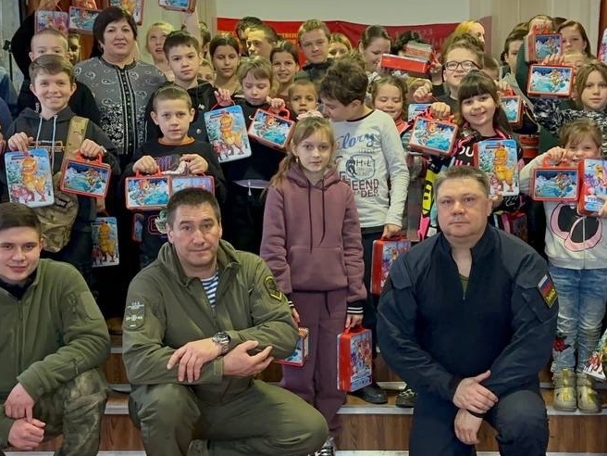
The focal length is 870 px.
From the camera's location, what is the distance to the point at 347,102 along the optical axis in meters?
3.74

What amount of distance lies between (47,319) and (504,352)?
1588 millimetres

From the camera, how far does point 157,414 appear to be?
284 centimetres

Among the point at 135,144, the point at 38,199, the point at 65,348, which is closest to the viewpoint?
the point at 65,348

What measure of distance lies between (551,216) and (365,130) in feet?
2.86

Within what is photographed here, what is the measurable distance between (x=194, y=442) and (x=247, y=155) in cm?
130

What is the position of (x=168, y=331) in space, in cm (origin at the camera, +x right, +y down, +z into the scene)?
(-47, 36, 301)

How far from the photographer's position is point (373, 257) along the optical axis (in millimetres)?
3599

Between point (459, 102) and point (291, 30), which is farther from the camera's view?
point (291, 30)

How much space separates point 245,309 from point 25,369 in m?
0.78

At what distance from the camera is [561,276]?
3.59m

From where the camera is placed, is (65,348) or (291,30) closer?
(65,348)

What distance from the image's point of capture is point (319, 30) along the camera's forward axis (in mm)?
4790

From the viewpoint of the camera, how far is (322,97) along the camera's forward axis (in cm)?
382

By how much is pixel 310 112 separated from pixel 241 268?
98 centimetres

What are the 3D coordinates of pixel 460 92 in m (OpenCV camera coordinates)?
(0.68, -0.58, 3.73)

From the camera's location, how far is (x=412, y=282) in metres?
3.04

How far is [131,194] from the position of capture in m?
3.57

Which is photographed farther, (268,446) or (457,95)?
(457,95)

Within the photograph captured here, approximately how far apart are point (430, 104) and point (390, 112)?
0.24 meters

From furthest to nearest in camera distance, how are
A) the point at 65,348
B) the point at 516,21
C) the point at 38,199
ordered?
the point at 516,21 → the point at 38,199 → the point at 65,348

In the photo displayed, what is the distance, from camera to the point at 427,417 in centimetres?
307

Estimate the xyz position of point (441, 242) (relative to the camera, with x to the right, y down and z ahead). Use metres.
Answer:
(0.49, 0.05, 3.05)
